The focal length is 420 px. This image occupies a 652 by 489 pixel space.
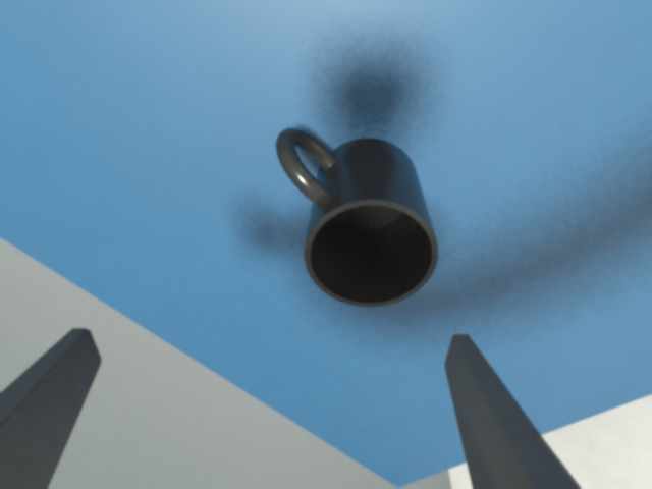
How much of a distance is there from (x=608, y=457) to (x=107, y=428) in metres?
1.784

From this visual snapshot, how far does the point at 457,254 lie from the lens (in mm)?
304

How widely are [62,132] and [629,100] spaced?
343 mm

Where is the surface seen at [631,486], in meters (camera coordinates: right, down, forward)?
(0.349, 0.277, 0.475)

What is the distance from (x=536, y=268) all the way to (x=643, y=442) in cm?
36.1

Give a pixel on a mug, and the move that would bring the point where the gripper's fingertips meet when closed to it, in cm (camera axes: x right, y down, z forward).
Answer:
(362, 236), offset (3.8, -3.1, 17.9)

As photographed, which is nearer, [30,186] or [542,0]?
[542,0]

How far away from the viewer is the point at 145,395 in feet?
5.092

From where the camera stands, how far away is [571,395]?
1.277 feet

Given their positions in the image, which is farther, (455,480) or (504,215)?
(455,480)

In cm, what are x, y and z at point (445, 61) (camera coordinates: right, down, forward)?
(6.6, -10.1, 23.0)

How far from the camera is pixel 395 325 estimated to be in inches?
13.74

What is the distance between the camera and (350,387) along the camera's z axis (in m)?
0.400

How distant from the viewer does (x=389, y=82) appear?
9.37 inches

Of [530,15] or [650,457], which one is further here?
[650,457]

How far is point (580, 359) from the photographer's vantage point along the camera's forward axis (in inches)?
14.19

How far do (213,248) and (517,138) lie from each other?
0.220m

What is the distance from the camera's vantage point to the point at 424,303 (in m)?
0.333
